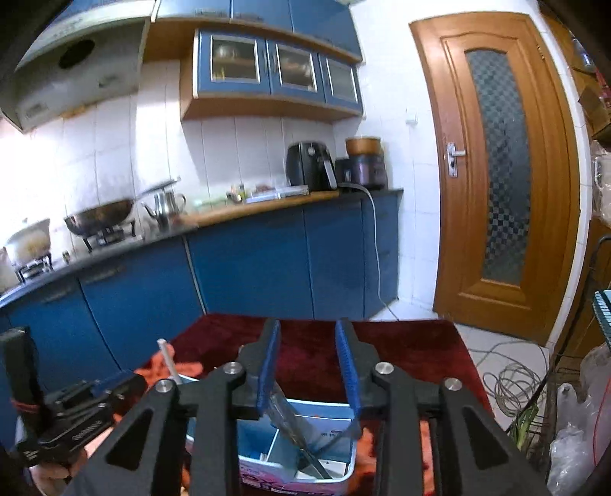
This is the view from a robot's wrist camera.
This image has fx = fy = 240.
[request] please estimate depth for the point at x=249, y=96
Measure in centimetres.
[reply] 84.2
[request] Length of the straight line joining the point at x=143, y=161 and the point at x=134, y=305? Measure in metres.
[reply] 0.742
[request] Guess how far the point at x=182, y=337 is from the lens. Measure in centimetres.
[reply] 43.3
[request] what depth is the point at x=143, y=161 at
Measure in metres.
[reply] 0.859
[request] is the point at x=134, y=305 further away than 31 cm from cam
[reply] Yep
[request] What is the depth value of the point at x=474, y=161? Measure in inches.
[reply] 34.0
